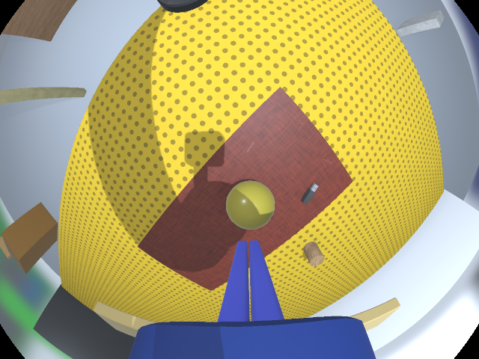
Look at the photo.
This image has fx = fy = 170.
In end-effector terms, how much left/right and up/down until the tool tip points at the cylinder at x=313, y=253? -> right by 0.135 metres, down by 0.167 metres
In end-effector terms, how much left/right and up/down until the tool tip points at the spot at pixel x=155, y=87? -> left by 0.133 metres, up by 0.121 metres
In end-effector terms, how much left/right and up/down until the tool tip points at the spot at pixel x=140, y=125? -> left by 0.162 metres, up by 0.066 metres
